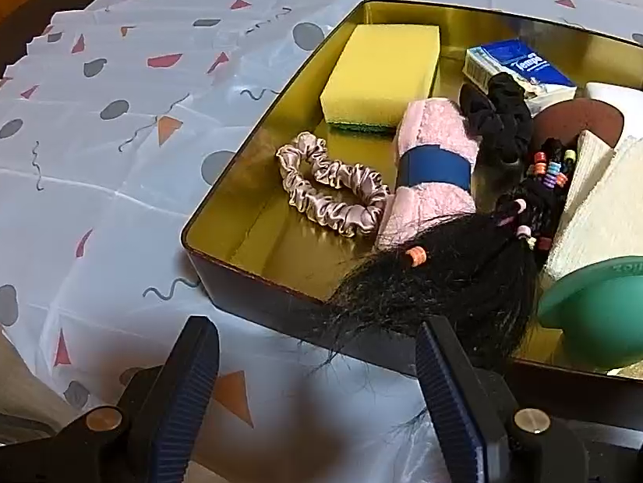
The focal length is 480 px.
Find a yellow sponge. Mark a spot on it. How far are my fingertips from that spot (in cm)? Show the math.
Where the fingertips would meet: pixel (314, 324), depth ≈ 13.1 cm
Yellow sponge: pixel (380, 75), depth ≈ 32.9 cm
Forward = object depth − fingertip depth = 32.9 − 13.1 = 19.8 cm
Right of the fingertips ≈ 4.6 cm
Down from the fingertips ≈ -12.2 cm
Total distance = √(forward² + right² + down²) = √(19.8² + 4.6² + (-12.2)²) = 23.7 cm
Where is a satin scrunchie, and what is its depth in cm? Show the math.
Location: (331, 183)
Edges: (309, 220), (343, 162)
Span in pixels = √((343 − 309)² + (220 − 162)²) = 67 px
Physical span ≈ 4.2 cm
Distance = focal length × physical span / span in pixels = 480 × 4.2 / 67 = 30.1 cm
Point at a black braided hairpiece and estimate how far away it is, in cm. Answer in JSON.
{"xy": [443, 278], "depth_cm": 17.0}
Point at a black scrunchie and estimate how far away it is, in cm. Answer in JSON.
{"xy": [498, 115], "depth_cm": 26.8}
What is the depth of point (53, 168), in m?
0.362
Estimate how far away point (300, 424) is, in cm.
20.9
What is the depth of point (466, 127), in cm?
27.1
